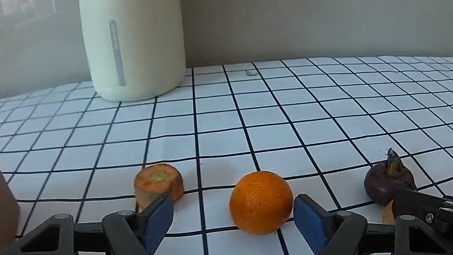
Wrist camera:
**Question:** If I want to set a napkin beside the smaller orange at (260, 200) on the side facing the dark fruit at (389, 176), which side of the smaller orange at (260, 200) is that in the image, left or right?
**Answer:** Right

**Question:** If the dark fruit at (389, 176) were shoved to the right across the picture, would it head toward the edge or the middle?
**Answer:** The edge

